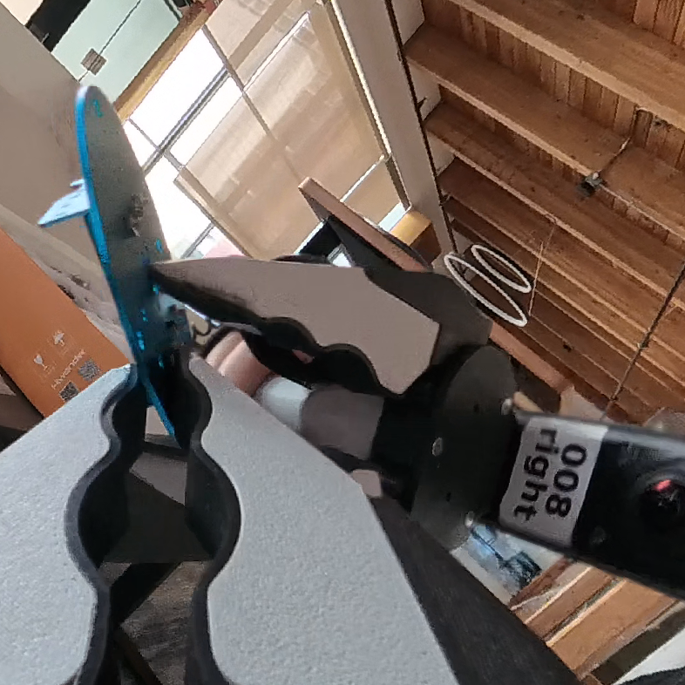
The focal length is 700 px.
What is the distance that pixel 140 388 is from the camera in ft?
0.392

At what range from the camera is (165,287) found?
14.9 cm

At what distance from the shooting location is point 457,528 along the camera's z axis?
25.4 cm

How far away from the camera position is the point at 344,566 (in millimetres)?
85

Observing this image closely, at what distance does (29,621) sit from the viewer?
0.223ft

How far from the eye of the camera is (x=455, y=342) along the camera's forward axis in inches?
9.30

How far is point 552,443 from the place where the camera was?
256 millimetres
